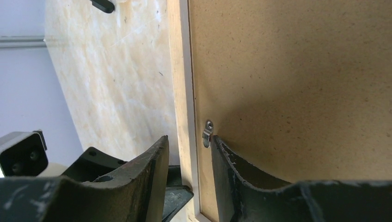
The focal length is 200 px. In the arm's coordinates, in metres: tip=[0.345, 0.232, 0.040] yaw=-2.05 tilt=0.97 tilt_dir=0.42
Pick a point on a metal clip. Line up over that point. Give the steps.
Metal clip: at (207, 133)
Going straight down, the gripper lands at: (205, 134)
Offset right in the picture ≈ 0.002 m
Offset up in the picture ≈ 0.001 m
Picture right, in the arm's axes = (cos(yaw), sin(yaw)) = (cos(-2.05), sin(-2.05)) = (-0.461, -0.887)
Picture up, in the arm's axes = (-sin(yaw), cos(yaw)) = (0.887, -0.461)
Move = offset right × picture right + offset up × picture up = 0.002 × (-0.461, -0.887) + 0.001 × (0.887, -0.461) = (0.000, -0.002) m
New position = tip + move = (0.345, 0.232) + (0.000, -0.002) = (0.345, 0.230) m
Distance to move = √(0.000² + (-0.002)²) = 0.002 m
Lined up before moving (within 0.02 m)? 0.002 < 0.02, so yes
